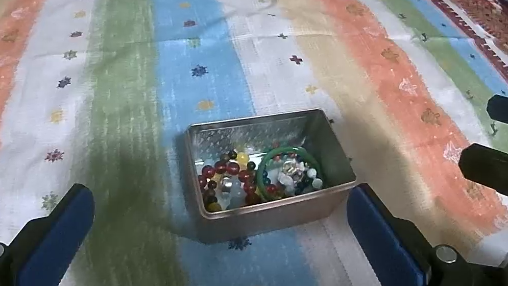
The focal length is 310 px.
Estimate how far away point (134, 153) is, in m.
0.332
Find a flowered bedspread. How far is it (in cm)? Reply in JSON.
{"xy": [34, 88], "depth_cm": 38.3}
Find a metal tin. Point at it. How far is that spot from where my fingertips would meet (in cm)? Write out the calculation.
Where the fingertips would meet: pixel (219, 183), depth ≈ 13.1 cm
Metal tin: pixel (306, 129), depth ≈ 33.0 cm
Ahead = object depth − fingertip depth = 33.0 − 13.1 = 19.9 cm
Right of the fingertips ≈ 9.4 cm
Down from the fingertips ≈ -0.4 cm
Distance = √(ahead² + right² + down²) = √(19.9² + 9.4² + (-0.4)²) = 22.0 cm
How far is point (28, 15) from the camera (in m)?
0.499
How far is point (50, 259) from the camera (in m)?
0.074
